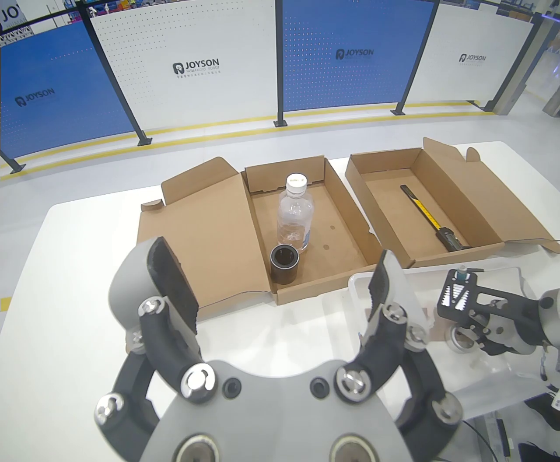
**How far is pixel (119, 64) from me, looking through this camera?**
The camera is 166 centimeters from pixel (119, 64).

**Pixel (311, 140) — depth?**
Somewhere near 215 centimeters.

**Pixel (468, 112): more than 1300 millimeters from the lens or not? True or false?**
True

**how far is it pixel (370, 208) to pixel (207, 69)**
I'd say 219 centimeters.

